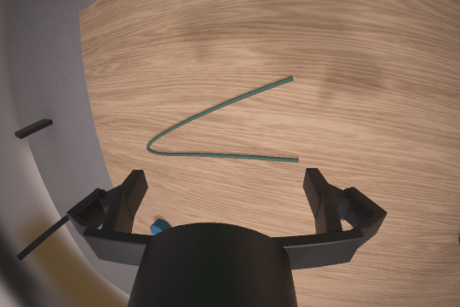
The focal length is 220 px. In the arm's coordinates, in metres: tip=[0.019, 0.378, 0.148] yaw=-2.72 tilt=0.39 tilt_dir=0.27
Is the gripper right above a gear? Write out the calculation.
Gear: pixel (159, 226)
Going straight down, the gripper lands at: (263, 130)
Gap right in the picture ≈ -0.158 m
Gap up in the picture ≈ -0.177 m
Picture right, in the arm's axes = (cos(yaw), sin(yaw)) = (cos(-2.72), sin(-2.72)) = (-0.912, -0.409)
Picture up, in the arm's axes = (-sin(yaw), cos(yaw)) = (0.409, -0.912)
Move = gap right × picture right + gap up × picture up = -0.158 × (-0.912, -0.409) + (-0.177) × (0.409, -0.912) = (0.072, 0.226) m
Target = tip + move = (0.019, 0.378) + (0.072, 0.226) = (0.091, 0.604) m
Distance to move = √(0.072² + 0.226²) = 0.237 m
Lined up (within 0.02 m)? 0.237 ≥ 0.02, so no
